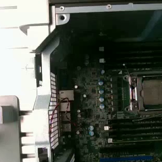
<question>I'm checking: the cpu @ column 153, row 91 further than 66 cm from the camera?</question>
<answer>No</answer>
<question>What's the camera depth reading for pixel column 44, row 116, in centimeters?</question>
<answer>22.6 cm</answer>
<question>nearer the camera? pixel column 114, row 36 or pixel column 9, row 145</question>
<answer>Pixel column 114, row 36</answer>
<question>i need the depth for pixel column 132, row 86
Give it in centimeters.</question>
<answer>35.3 cm</answer>
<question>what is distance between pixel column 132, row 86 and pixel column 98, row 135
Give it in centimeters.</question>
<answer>10.5 cm</answer>
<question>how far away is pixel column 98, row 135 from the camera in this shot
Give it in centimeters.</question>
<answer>35.0 cm</answer>
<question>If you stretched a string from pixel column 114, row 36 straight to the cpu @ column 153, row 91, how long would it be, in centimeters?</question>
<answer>11.7 cm</answer>
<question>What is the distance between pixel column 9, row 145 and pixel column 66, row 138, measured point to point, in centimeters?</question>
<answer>11.7 cm</answer>
